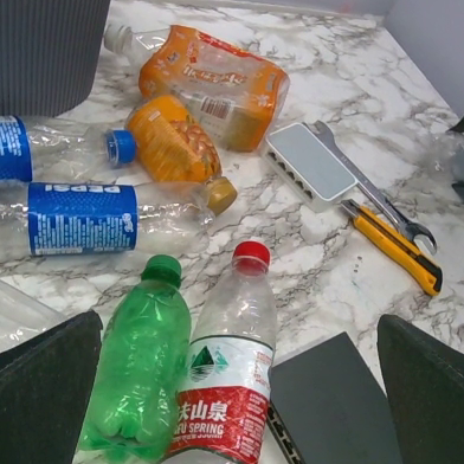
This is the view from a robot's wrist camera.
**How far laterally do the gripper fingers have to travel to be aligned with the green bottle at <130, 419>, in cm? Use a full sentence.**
I need to move sideways to line up with the green bottle at <130, 419>, and the move is 6.8cm to the left.

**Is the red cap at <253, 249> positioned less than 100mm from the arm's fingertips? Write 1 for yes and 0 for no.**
0

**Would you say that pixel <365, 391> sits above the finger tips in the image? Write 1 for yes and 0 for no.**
0.

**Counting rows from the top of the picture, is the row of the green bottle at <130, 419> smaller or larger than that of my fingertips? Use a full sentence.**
The row number is larger for the green bottle at <130, 419>.

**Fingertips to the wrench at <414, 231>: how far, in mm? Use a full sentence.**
The separation between the fingertips and the wrench at <414, 231> measures 448mm.

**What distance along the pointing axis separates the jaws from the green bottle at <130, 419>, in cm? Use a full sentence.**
Along where the gripper points, the separation between its tips and the green bottle at <130, 419> is 2.3cm.

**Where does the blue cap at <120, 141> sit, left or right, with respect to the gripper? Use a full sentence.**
For alignment with the blue cap at <120, 141>, the direction of travel is left.

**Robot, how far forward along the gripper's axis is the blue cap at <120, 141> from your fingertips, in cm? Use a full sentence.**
In the pointing direction, the distance still to close between the jaws and the blue cap at <120, 141> is 26.8cm.

